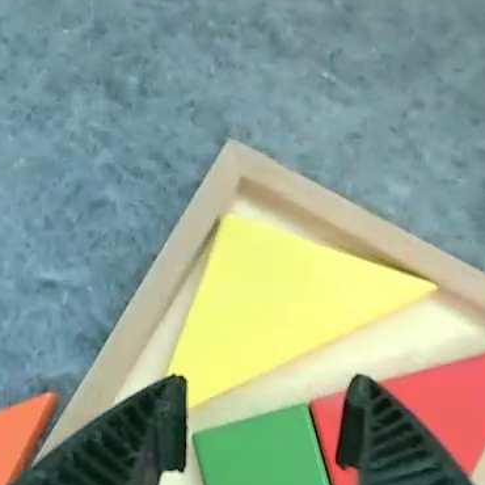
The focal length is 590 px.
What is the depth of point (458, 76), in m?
0.200
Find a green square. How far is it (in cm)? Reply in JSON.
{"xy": [264, 479], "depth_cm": 17.1}
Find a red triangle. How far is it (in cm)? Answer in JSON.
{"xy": [446, 393], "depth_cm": 17.4}
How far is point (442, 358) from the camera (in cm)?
18.3
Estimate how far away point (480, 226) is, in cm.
19.1
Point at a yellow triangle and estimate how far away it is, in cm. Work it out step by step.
Pixel: (281, 295)
Opposite edges: (246, 215), (310, 350)
Apparent size = √((310 − 246)² + (350 − 215)²) = 149 px
Physical size ≈ 4.7 cm
Depth = focal length × physical size ÷ apparent size = 590 × 4.7 ÷ 149 = 18.6 cm
